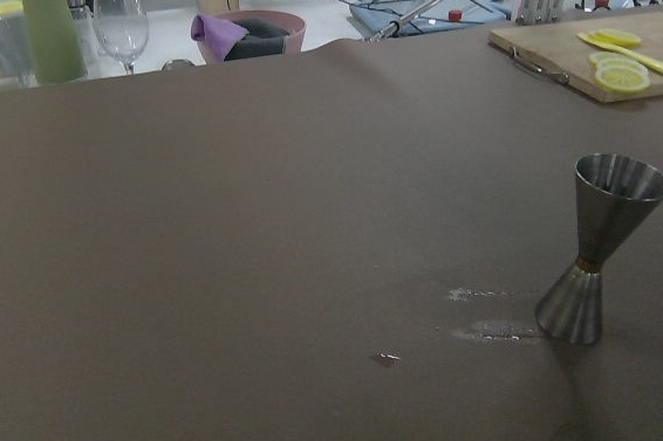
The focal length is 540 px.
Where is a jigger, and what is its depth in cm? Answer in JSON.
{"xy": [620, 188], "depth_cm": 31.7}
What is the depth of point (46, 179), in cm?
52.3
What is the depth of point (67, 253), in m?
0.432
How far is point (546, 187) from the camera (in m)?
0.495
